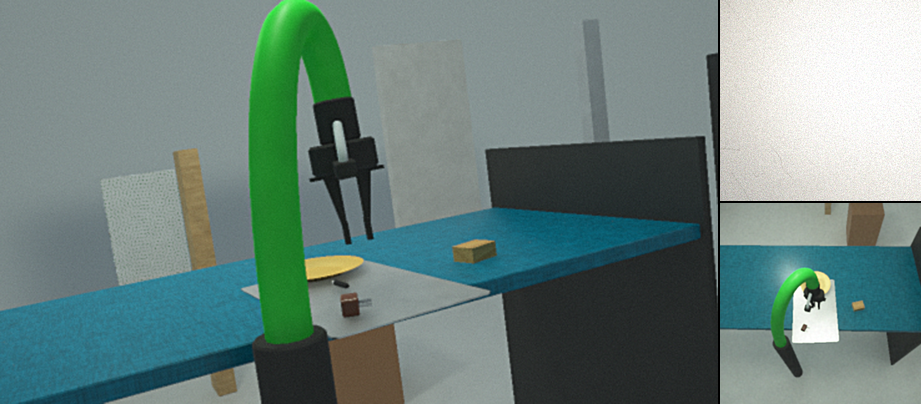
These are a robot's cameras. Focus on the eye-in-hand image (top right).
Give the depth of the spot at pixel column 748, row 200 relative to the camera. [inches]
The distance from the camera to the spot at pixel column 748, row 200 is 7.9 in.
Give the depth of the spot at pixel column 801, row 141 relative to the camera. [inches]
The distance from the camera to the spot at pixel column 801, row 141 is 7.6 in.
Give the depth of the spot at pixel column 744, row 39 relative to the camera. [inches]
The distance from the camera to the spot at pixel column 744, row 39 is 7.4 in.
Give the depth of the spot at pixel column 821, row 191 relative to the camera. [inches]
The distance from the camera to the spot at pixel column 821, row 191 is 7.7 in.
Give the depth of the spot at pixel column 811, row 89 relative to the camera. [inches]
The distance from the camera to the spot at pixel column 811, row 89 is 7.4 in.
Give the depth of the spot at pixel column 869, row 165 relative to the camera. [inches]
The distance from the camera to the spot at pixel column 869, row 165 is 7.6 in.
